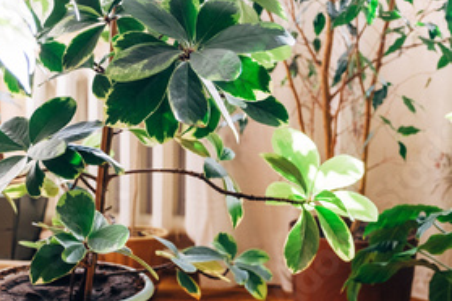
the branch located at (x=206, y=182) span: 1.0 feet
